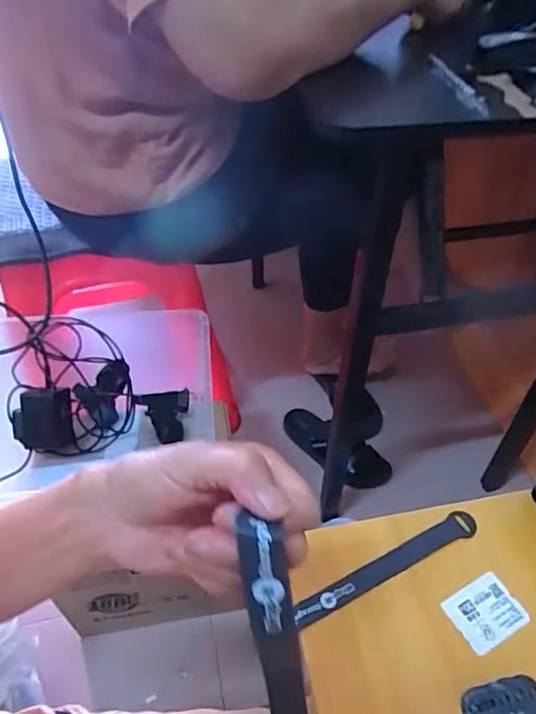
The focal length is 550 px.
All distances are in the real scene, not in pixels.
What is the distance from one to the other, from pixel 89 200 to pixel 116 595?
22.31 inches

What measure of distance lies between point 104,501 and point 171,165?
0.583 meters

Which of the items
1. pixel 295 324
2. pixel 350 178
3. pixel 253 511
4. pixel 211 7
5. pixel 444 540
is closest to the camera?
pixel 253 511

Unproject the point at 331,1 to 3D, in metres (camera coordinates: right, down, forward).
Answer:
(0.067, -0.360, 0.607)

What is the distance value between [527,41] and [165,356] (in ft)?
1.931

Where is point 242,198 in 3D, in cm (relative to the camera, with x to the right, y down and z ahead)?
(-3.2, -21.1, 77.7)

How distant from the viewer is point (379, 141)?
2.161 ft

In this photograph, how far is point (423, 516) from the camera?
0.475 metres

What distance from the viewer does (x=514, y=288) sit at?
0.737 m

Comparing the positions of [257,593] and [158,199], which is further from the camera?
[158,199]

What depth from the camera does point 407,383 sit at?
50.17 inches

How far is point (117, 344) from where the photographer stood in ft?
2.682

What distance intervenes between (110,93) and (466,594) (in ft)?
2.101

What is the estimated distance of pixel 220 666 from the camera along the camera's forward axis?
0.836 m

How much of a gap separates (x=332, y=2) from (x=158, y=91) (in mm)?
206

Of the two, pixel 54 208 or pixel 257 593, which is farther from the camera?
pixel 54 208

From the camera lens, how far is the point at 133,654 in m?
0.861

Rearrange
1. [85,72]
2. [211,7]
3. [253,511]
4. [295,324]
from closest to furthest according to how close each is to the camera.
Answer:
1. [253,511]
2. [211,7]
3. [85,72]
4. [295,324]

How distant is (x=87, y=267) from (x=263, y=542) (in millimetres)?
759

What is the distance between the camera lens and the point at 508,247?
0.715 metres

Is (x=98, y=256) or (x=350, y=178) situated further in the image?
(x=98, y=256)

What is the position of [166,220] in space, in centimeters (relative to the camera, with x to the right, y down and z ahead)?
(-14.1, -18.8, 81.3)

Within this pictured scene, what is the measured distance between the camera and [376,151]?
2.219ft
